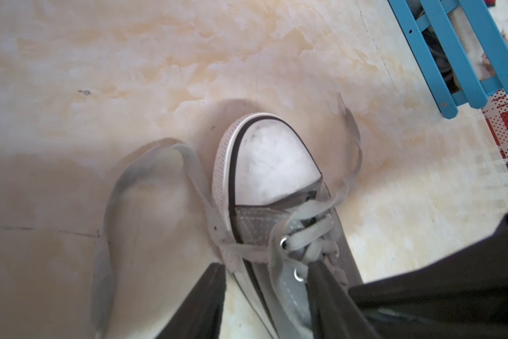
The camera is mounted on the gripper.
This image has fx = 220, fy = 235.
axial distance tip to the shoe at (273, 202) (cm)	3.5
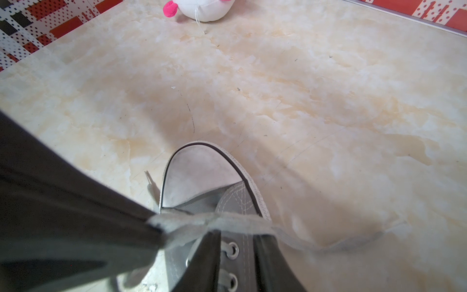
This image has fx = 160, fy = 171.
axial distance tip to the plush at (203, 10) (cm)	27.0
